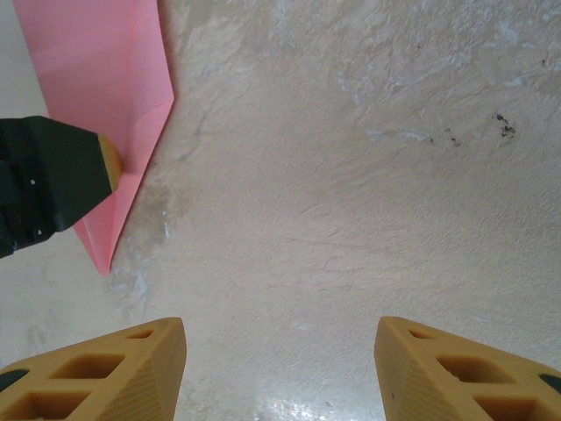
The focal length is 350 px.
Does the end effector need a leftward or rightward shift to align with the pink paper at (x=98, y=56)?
Left, judging by the image.
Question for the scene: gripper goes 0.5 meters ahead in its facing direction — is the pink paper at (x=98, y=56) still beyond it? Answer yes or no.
No.
